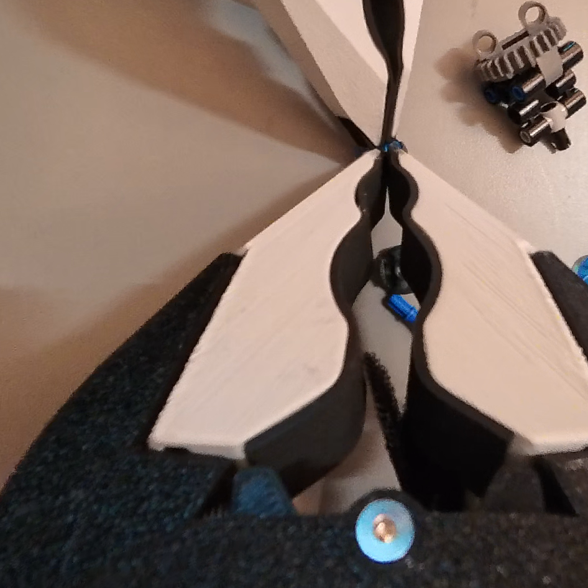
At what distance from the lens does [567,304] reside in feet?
0.256

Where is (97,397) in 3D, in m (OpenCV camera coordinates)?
(-0.026, 0.013, 0.079)

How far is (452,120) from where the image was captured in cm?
15.3

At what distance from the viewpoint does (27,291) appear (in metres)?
0.168

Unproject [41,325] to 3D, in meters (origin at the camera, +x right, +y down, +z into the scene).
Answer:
(-0.071, 0.007, 0.169)

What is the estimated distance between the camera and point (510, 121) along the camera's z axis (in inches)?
5.97

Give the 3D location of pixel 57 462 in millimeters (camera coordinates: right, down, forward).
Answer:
(-27, 19, 73)

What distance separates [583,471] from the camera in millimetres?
59

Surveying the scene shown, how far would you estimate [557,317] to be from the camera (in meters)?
0.076

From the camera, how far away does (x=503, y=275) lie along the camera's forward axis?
0.279 feet

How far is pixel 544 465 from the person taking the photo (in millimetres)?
61

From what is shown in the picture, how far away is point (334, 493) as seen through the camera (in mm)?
168

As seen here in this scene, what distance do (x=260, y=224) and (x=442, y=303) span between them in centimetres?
9.0
